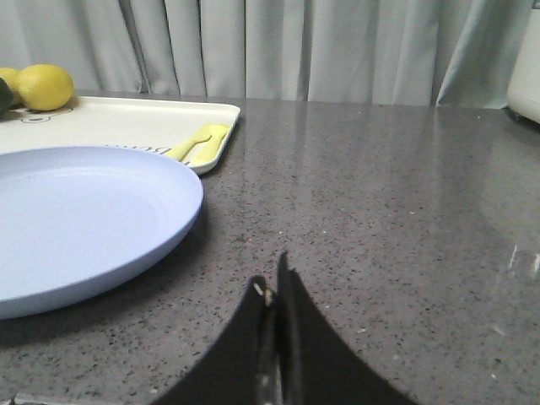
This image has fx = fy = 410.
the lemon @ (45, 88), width 7.5 cm
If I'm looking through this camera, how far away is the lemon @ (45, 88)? 57.5 cm
